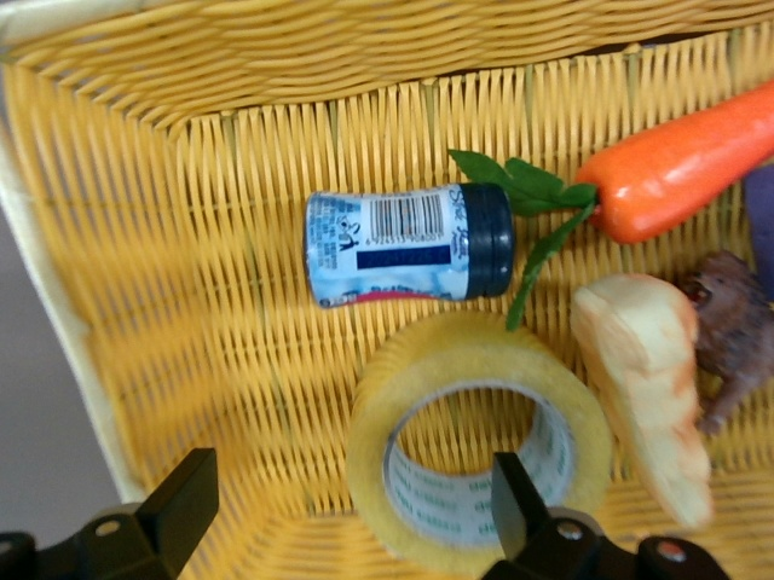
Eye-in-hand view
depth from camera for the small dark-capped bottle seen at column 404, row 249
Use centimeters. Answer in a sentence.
The z-distance from the camera to the small dark-capped bottle seen at column 404, row 249 is 17.5 cm.
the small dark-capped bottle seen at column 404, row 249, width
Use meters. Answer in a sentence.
The real-world width of the small dark-capped bottle seen at column 404, row 249 is close to 0.041 m.
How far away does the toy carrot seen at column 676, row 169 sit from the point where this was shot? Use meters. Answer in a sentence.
Along the camera's viewing axis, the toy carrot seen at column 676, row 169 is 0.181 m out.
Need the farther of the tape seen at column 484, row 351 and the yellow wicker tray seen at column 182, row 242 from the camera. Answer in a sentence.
Between the yellow wicker tray seen at column 182, row 242 and the tape seen at column 484, row 351, the one that lies farther from the camera is the yellow wicker tray.
